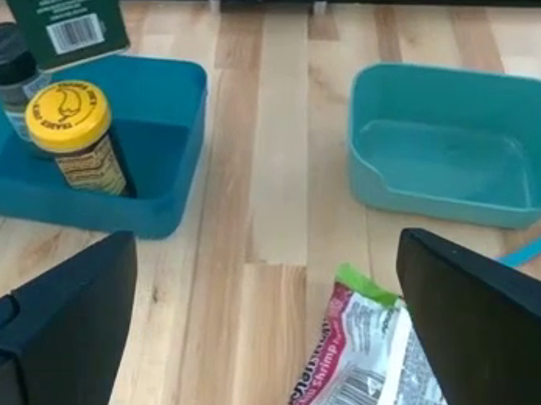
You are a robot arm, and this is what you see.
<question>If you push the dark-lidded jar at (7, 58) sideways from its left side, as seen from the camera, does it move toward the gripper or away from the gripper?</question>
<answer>Toward the gripper.</answer>
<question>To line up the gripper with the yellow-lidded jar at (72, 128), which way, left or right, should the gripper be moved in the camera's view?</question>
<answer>Left.</answer>
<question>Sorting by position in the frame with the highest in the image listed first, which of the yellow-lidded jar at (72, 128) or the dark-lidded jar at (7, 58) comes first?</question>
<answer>The dark-lidded jar.</answer>
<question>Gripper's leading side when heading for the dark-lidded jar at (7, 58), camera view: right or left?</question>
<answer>Left.</answer>
